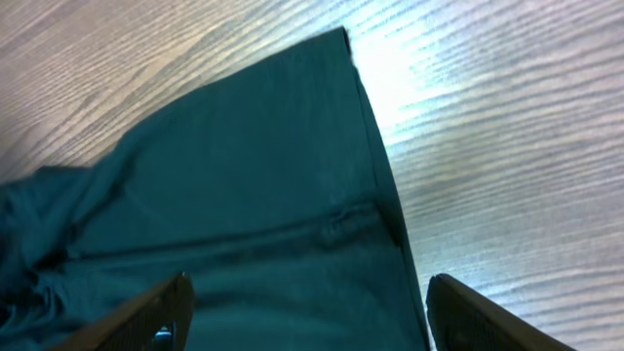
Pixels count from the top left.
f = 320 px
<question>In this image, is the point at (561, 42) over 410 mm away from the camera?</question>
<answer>No.</answer>
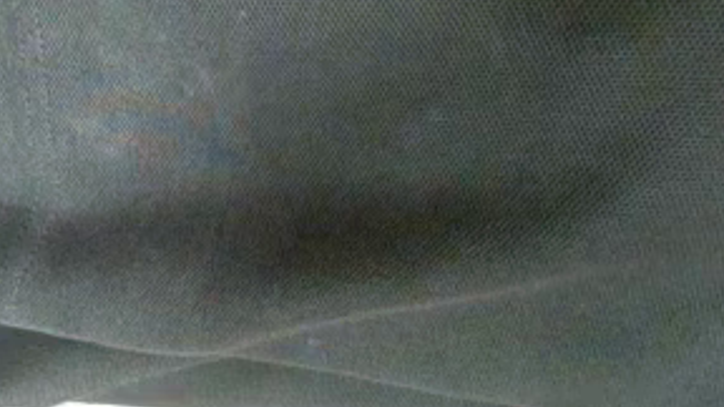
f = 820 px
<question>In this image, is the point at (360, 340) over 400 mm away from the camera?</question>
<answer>No.</answer>
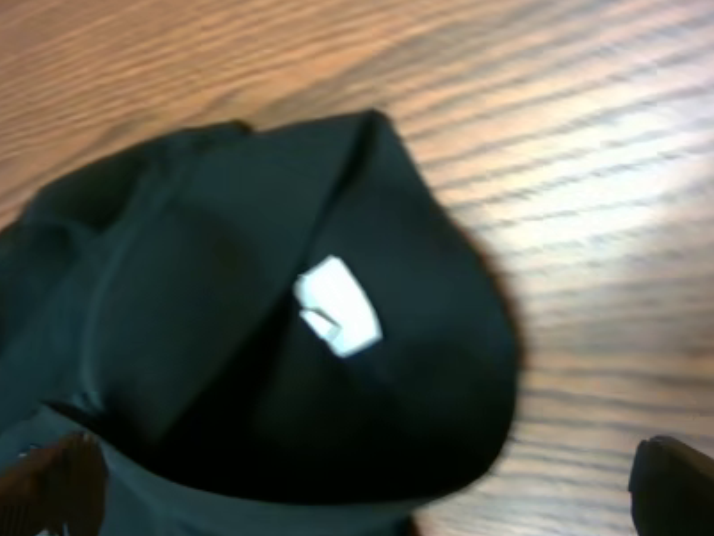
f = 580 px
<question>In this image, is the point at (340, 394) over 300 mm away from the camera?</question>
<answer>No.</answer>
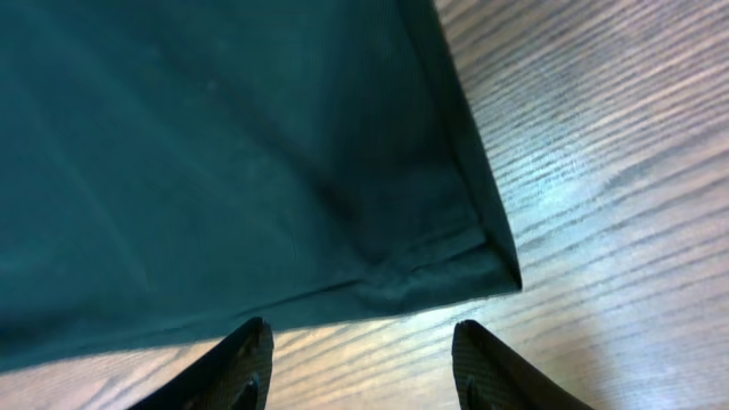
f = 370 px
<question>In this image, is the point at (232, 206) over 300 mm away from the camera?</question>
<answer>No.</answer>
